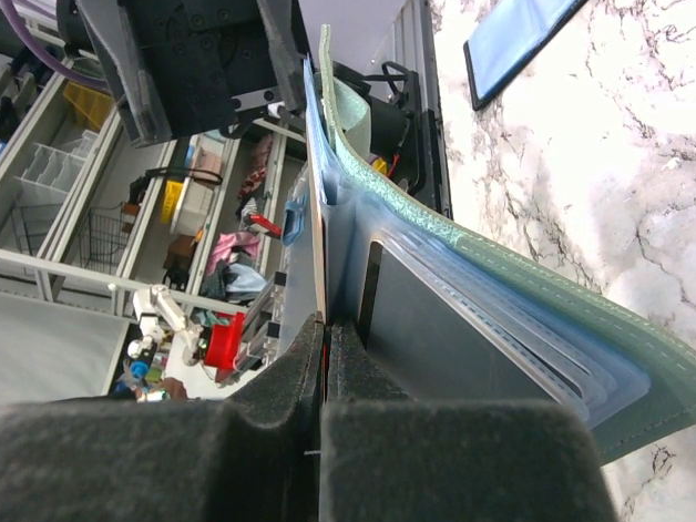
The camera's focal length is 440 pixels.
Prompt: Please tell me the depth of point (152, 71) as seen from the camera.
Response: 0.23 metres

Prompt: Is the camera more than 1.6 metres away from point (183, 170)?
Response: yes

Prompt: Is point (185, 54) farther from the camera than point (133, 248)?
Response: no

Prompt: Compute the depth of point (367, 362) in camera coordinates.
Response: 0.10 metres

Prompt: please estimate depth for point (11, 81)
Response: 2.33 metres

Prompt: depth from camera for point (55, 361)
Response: 2.30 metres

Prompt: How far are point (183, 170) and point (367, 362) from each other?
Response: 2.53 metres

